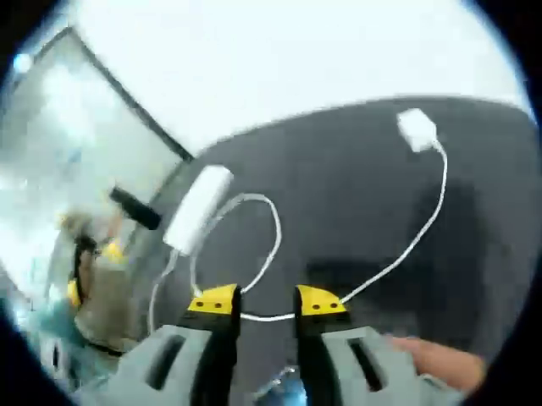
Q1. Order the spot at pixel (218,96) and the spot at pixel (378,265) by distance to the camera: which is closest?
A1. The nearer one is the spot at pixel (378,265).

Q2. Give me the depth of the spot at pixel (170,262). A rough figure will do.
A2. About 331 mm from the camera.

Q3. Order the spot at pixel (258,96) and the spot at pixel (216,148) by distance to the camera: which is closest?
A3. That would be the spot at pixel (258,96).

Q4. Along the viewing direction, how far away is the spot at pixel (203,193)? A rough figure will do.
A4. The camera is 351 mm from the spot at pixel (203,193).

